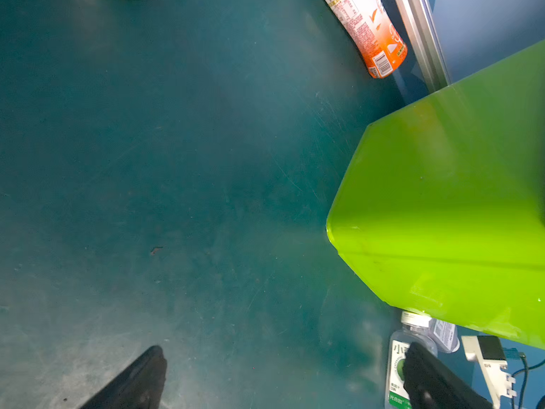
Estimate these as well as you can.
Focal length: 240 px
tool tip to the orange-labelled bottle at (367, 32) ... 41.6 cm
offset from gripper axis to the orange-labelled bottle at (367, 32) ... right 12.8 cm, then up 15.8 cm
